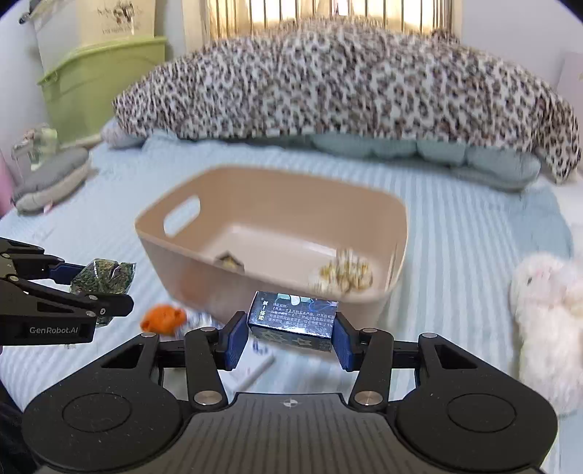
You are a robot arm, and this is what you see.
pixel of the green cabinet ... 91,84
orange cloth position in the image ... 164,319
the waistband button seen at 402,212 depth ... Not in this picture
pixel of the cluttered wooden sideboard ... Not visible
